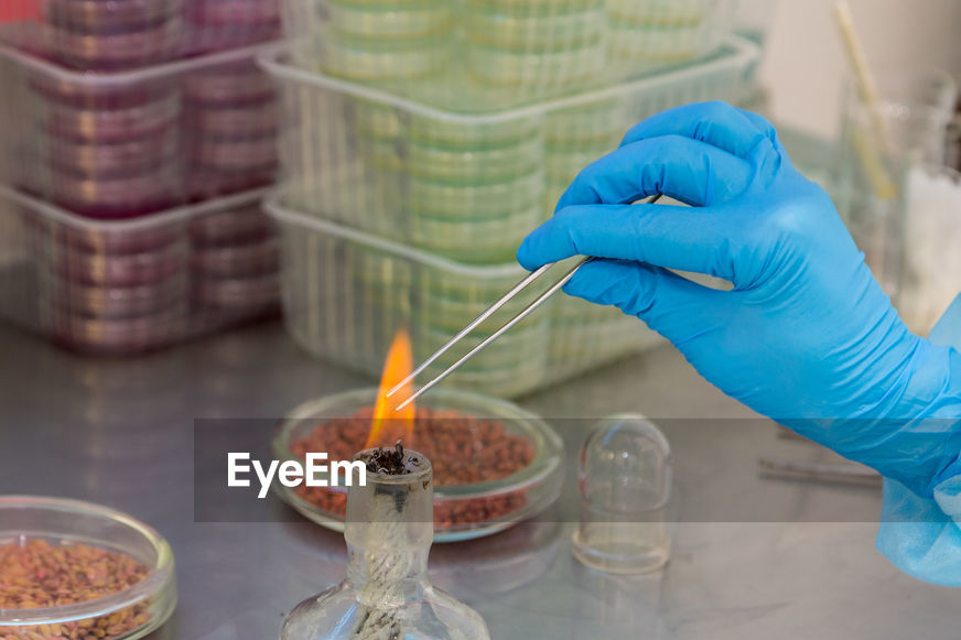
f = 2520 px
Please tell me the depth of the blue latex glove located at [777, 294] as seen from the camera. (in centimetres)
82.0 centimetres.
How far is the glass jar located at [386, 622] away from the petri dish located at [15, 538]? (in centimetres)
16.1 centimetres.
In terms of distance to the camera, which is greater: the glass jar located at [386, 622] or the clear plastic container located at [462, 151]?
The clear plastic container.
